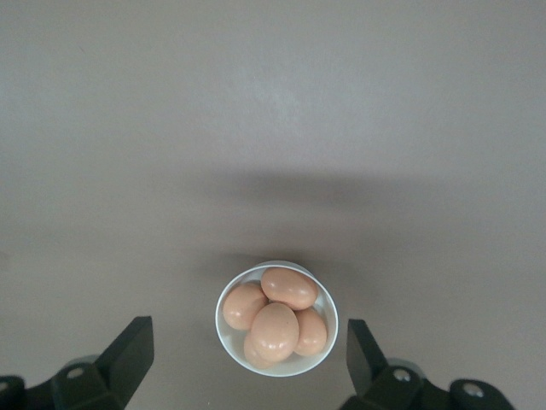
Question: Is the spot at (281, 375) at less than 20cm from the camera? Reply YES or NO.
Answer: NO.

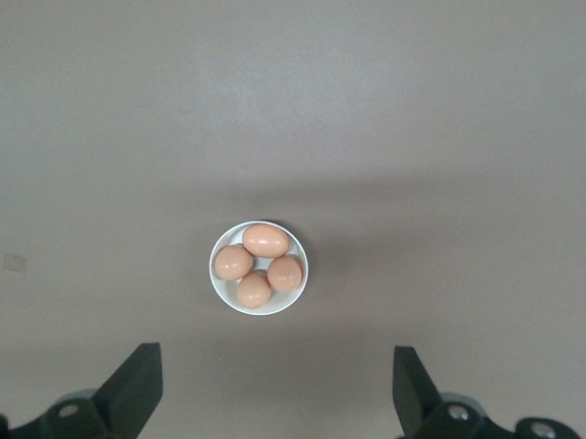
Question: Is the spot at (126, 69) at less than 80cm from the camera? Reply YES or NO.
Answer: YES.

